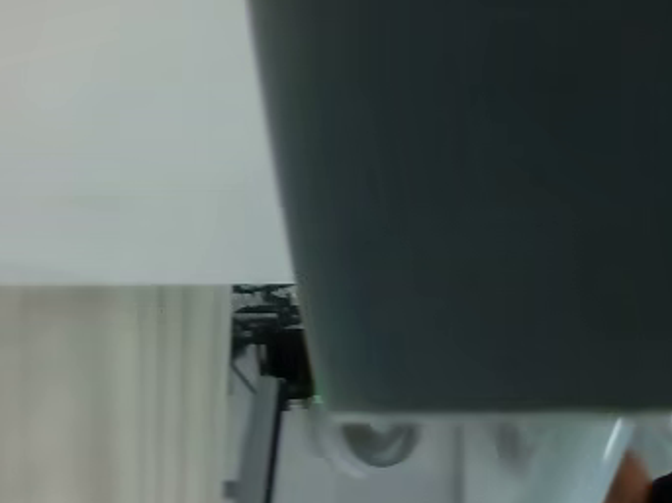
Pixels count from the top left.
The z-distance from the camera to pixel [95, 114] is 0.34 m.
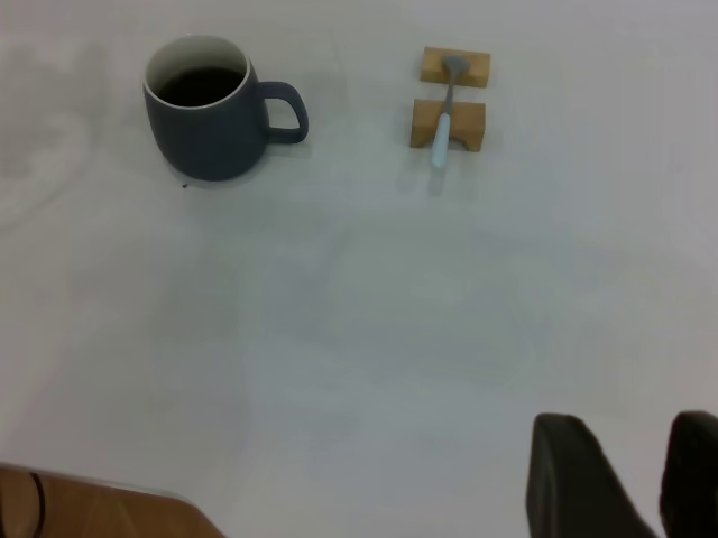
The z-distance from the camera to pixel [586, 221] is 0.54 m.
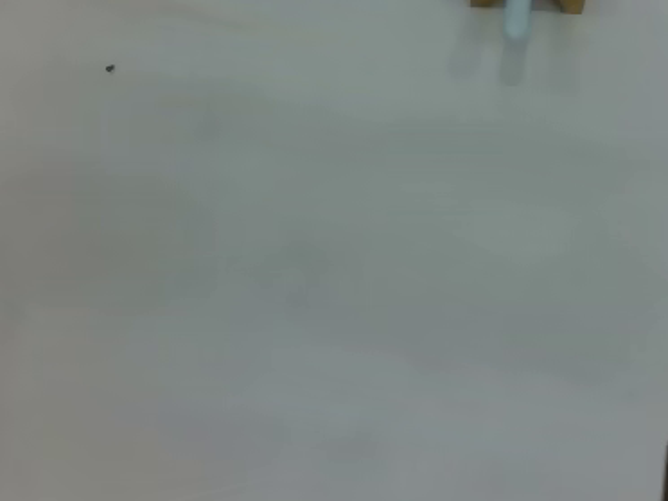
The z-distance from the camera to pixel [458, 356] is 0.48 m.
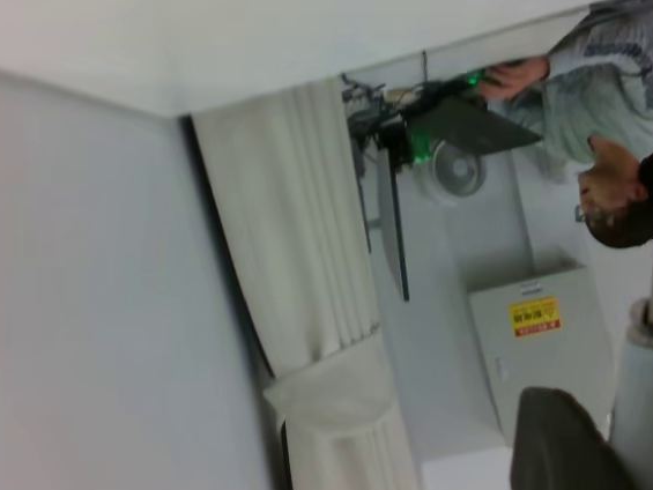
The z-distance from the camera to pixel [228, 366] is 0.84 m.
